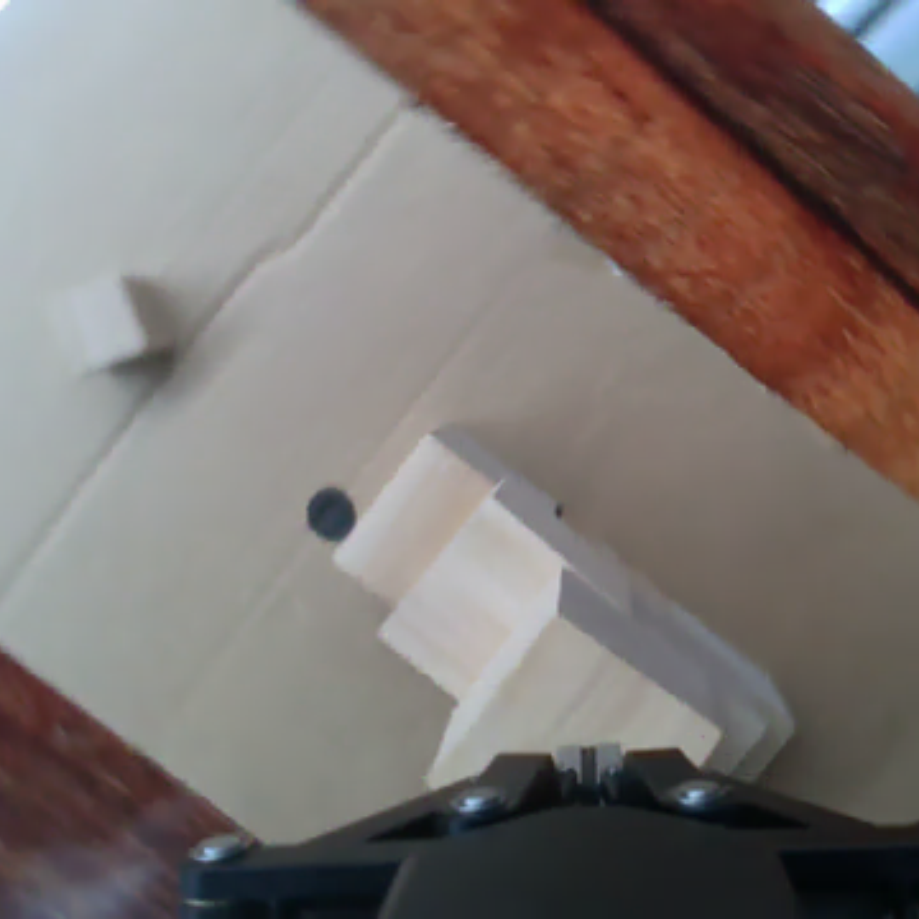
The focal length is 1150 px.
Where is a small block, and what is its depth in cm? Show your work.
Location: (111, 333)
Edge pixels: (61, 338), (144, 311)
Size in pixels = √((144 − 61)² + (338 − 311)²) = 87 px
Actual size ≈ 3.4 cm
Distance = focal length × actual size / size in pixels = 1150 × 3.4 / 87 = 44.9 cm
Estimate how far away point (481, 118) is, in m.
0.479
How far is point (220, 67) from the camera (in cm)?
47.1
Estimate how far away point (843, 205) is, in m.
0.484
